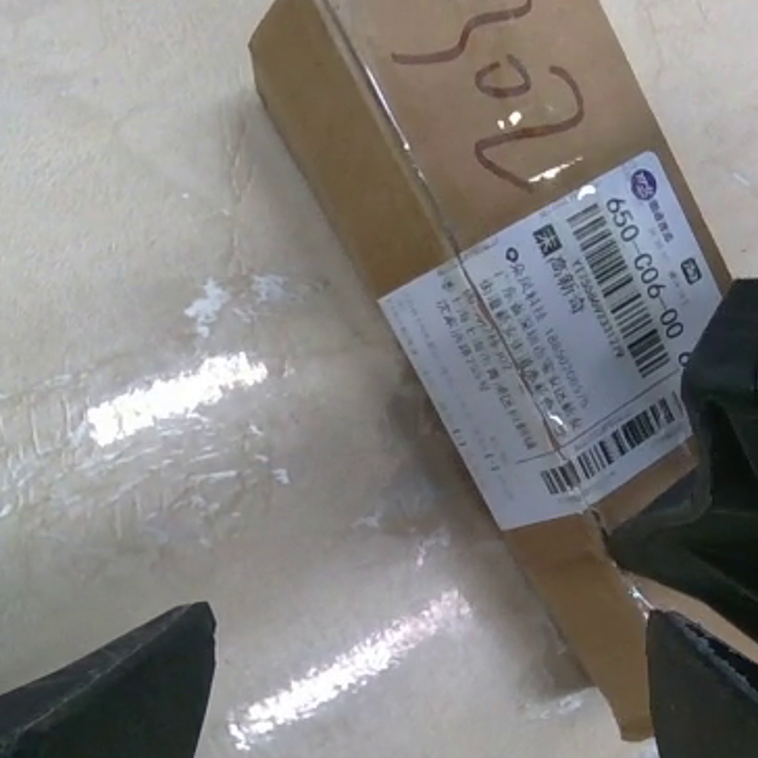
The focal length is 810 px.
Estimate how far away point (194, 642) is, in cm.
13.7
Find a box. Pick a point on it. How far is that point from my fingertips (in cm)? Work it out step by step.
Where the fingertips would meet: pixel (426, 626), depth ≈ 14.8 cm
Box: pixel (473, 140), depth ≈ 20.2 cm
Ahead = object depth - fingertip depth = 20.2 - 14.8 = 5.4 cm
Right of the fingertips ≈ 0.9 cm
Down from the fingertips ≈ -11.2 cm
Total distance = √(ahead² + right² + down²) = √(5.4² + 0.9² + (-11.2)²) = 12.5 cm
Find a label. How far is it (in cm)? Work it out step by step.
Location: (548, 344)
Edge pixels: (446, 422), (713, 278)
Size in pixels = √((713 - 446)² + (422 - 278)²) = 303 px
Physical size ≈ 8.6 cm
Depth = focal length × physical size / size in pixels = 810 × 8.6 / 303 = 23.0 cm
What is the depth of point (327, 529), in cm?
25.7
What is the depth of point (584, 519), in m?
0.224
